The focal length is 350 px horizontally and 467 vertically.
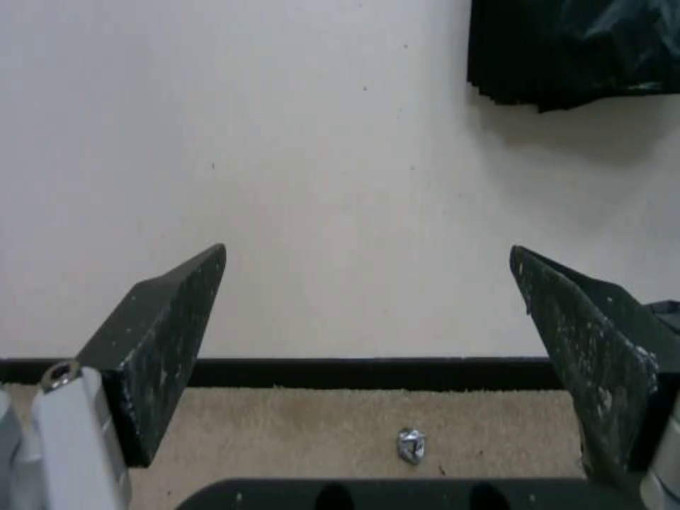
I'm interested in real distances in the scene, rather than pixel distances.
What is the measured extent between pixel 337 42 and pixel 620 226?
48.5cm

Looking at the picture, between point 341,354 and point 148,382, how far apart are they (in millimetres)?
625

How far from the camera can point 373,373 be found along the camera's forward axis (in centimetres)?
68.5

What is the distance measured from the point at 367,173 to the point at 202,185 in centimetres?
28.3

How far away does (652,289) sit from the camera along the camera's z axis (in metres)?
0.565

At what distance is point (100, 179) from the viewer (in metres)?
0.617

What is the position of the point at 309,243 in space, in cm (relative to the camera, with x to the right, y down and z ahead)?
(-5.5, -2.0, 61.4)

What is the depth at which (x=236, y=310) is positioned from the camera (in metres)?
0.678

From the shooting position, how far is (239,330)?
0.693 metres

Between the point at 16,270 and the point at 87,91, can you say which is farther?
the point at 16,270

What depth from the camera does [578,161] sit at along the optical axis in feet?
1.702

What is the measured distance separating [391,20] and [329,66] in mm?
99

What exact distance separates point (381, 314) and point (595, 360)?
22.35 inches

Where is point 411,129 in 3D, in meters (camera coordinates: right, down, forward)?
(0.109, -0.147, 0.530)

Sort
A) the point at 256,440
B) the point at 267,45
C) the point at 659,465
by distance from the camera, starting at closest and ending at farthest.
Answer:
the point at 659,465, the point at 267,45, the point at 256,440

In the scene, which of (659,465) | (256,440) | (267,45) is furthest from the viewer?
(256,440)

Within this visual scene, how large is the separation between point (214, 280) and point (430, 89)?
1.535 feet

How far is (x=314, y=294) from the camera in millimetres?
646

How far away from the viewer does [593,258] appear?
56.2cm

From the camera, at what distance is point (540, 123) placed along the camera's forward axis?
0.510m

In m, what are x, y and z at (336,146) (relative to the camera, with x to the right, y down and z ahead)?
(-0.007, -0.132, 0.552)

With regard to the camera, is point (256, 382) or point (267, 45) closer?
point (267, 45)

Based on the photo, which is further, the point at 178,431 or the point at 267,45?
the point at 178,431
